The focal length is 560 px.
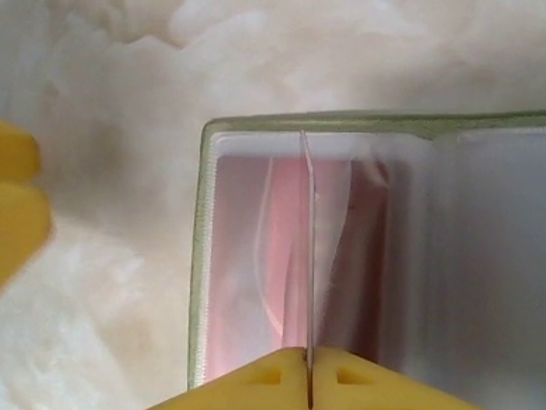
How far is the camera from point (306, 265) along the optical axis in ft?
0.49

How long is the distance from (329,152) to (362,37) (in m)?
0.03

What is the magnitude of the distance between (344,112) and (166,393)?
0.11 m

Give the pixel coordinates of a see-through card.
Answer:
(306, 234)

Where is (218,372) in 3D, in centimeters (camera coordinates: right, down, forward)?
(-1.6, 4.9, 16.6)

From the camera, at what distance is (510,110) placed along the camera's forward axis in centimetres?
12.7

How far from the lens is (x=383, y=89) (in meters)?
0.14

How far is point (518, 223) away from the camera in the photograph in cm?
12.6

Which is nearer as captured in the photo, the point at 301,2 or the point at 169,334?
the point at 301,2

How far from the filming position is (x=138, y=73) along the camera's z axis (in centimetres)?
19.5

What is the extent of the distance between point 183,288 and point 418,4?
0.11m

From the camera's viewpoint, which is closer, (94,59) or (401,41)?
(401,41)

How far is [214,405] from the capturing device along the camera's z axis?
7.3cm

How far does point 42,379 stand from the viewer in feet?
0.72

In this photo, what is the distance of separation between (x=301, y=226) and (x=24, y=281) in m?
0.13

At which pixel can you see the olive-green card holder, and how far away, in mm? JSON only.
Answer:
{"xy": [486, 120], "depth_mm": 131}

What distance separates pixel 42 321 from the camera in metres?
0.22

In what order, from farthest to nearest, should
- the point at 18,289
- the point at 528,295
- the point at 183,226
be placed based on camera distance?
the point at 18,289 → the point at 183,226 → the point at 528,295

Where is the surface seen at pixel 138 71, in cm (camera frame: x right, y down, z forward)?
(-4.7, -4.7, 19.5)
